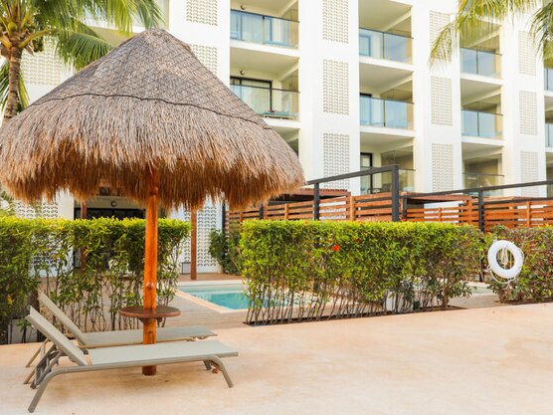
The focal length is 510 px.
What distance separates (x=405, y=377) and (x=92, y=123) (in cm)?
338

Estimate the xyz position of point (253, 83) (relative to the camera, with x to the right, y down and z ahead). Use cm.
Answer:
(-94, -497, 2022)

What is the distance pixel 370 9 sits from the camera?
2137 centimetres

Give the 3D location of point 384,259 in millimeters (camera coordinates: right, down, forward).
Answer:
(1653, 793, 7818)

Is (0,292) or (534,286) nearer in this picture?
(0,292)

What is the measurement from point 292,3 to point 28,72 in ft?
32.5

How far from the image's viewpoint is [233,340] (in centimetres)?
592

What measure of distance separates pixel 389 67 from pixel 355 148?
392 centimetres

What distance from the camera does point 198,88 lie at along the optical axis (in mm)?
4428

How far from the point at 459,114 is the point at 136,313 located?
19.5m

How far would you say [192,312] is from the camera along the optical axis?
8.13 metres

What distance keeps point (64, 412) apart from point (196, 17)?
52.1 ft

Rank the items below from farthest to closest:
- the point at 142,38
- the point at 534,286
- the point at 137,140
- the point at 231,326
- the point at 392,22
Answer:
the point at 392,22 > the point at 534,286 > the point at 231,326 > the point at 142,38 > the point at 137,140

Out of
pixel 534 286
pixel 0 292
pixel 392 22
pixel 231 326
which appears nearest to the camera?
pixel 0 292

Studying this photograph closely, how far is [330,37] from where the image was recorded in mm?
19079

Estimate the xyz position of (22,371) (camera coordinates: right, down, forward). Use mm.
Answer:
(-2301, 1486, 4524)

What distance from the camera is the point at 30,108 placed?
427cm

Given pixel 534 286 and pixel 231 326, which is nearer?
pixel 231 326

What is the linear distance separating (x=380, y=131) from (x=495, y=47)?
8.86 metres

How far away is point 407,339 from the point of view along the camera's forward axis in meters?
6.09

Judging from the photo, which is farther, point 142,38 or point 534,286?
point 534,286

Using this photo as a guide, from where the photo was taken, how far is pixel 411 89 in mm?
21840

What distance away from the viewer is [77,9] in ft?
33.8
